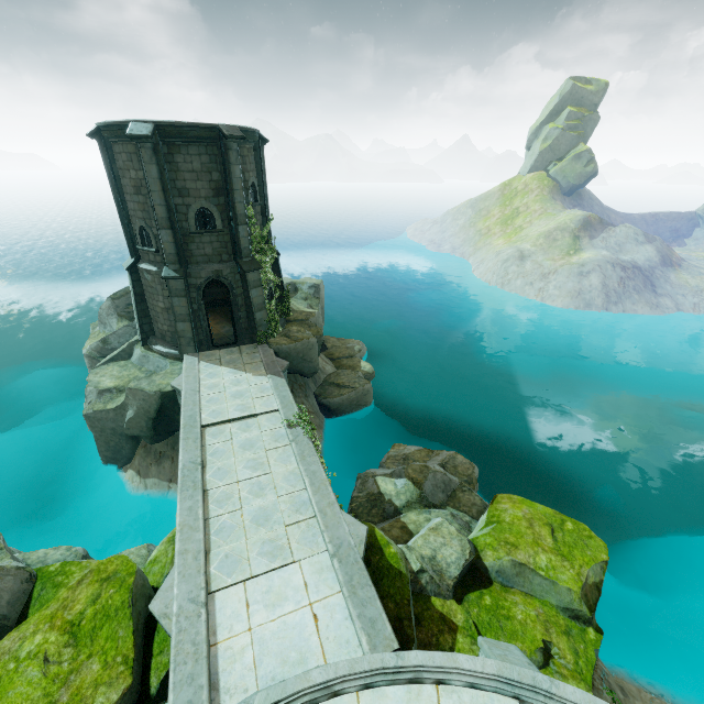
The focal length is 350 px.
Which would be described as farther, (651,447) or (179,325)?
(651,447)

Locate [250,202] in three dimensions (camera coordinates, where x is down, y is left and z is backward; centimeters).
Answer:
(-713, 487, -1684)

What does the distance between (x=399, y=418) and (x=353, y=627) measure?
25784mm

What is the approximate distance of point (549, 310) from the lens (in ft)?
126

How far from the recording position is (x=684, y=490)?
25156mm

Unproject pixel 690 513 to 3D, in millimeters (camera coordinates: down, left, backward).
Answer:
(9822, -20615, -21453)

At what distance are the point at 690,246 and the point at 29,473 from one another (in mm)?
82104

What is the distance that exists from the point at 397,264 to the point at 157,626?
202 ft

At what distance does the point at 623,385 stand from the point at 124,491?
38.8 m

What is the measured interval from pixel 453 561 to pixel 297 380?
12.3m

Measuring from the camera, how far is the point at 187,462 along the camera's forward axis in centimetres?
1112

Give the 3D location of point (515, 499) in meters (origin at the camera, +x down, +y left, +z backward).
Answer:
(5.33, -5.88, -12.67)

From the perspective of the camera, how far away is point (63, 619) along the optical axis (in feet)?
24.6

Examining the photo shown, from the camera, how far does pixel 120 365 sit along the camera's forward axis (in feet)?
61.6

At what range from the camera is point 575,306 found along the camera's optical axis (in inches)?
1484

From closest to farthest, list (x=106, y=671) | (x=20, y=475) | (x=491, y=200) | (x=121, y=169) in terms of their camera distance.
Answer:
(x=106, y=671) < (x=121, y=169) < (x=20, y=475) < (x=491, y=200)

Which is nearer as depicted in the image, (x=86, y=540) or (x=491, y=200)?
(x=86, y=540)

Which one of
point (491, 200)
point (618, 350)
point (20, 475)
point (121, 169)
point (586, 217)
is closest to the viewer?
point (121, 169)

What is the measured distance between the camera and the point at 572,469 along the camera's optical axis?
2558 cm

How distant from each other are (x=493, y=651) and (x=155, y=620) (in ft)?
24.7

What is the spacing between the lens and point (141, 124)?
13414 millimetres

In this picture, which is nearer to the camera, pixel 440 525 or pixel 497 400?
pixel 440 525

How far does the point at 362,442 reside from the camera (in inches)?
861
